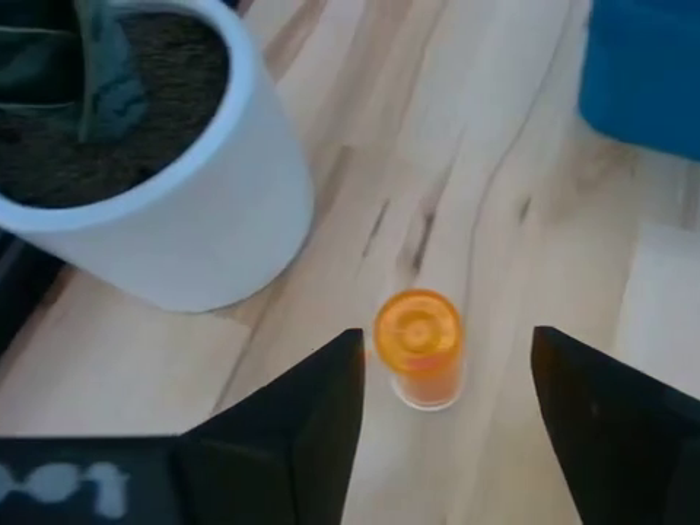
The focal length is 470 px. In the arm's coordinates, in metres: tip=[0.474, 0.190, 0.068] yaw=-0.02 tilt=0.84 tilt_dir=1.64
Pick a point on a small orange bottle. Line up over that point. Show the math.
Small orange bottle: at (417, 346)
Where the gripper would land: (457, 406)
Gap right in the image: about -0.009 m
Gap up in the image: about 0.004 m
Image right, in the arm's axes = (cos(yaw), sin(yaw)) = (cos(-0.02), sin(-0.02)) = (1.000, -0.020)
Image up, in the arm's axes = (-sin(yaw), cos(yaw)) = (0.020, 1.000)
Move = gap right * image right + gap up * image up = -0.009 * (1.000, -0.020) + 0.004 * (0.020, 1.000) = (-0.009, 0.004) m
Target = tip + move = (0.474, 0.190) + (-0.009, 0.004) = (0.465, 0.194) m
Length of the move = sqrt((-0.009)^2 + 0.004^2) = 0.010 m
Already lined up (within 0.02 m)? 0.010 < 0.02, so yes
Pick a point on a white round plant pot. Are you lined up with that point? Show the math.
White round plant pot: at (159, 161)
Where the gripper would land: (457, 406)
Gap right in the image: about -0.081 m
Gap up in the image: about 0.055 m
Image right, in the arm's axes = (cos(yaw), sin(yaw)) = (cos(-0.02), sin(-0.02)) = (1.000, -0.020)
Image up, in the arm's axes = (-sin(yaw), cos(yaw)) = (0.020, 1.000)
Move = gap right * image right + gap up * image up = -0.081 * (1.000, -0.020) + 0.055 * (0.020, 1.000) = (-0.080, 0.057) m
Target = tip + move = (0.474, 0.190) + (-0.080, 0.057) = (0.394, 0.247) m
Length of the move = sqrt((-0.080)^2 + 0.057^2) = 0.098 m
Lined up (within 0.02 m)? 0.098 >= 0.02, so no
